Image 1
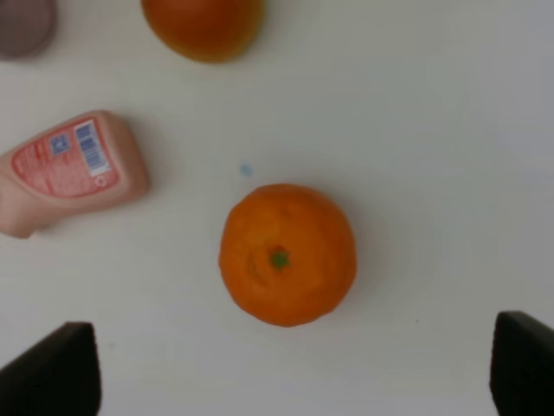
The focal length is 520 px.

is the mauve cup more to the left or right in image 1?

left

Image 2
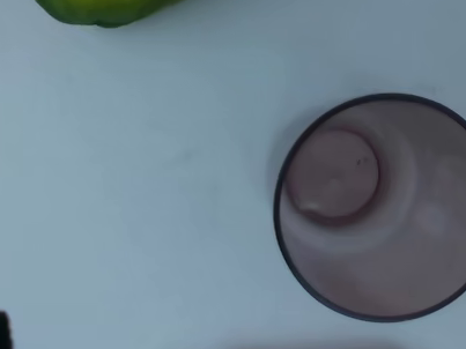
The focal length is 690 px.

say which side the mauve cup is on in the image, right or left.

right

